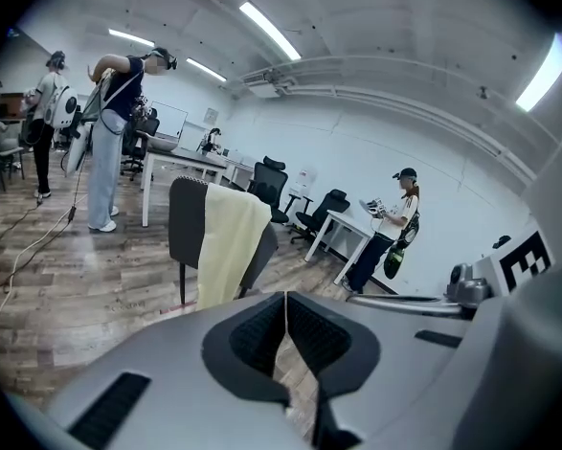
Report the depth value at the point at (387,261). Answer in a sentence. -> The depth of the point at (387,261) is 1.46 m.
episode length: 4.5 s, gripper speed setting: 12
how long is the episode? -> the episode is 4.5 s long.
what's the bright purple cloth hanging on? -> it's pale yellow, and it's on a chair
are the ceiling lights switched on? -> yes, the ceiling lights are on.
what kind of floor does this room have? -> wood-look planks
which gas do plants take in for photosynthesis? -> carbon dioxide
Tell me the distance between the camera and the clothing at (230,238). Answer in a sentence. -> In camera coordinates, the clothing at (230,238) has a depth of 0.39 m.
